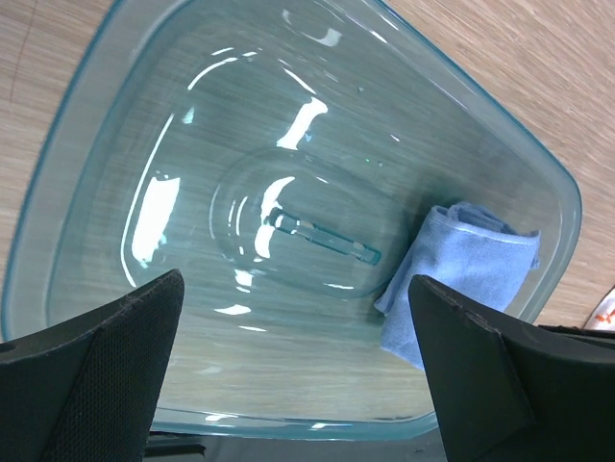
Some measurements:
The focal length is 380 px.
**Question:** In the direction the gripper is pointing, how far off is the blue cloth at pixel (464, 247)? Report lengths in metres.
**Answer:** approx. 0.095 meters

**Question:** Do we move right or left to line up with the blue cloth?
**Answer:** right

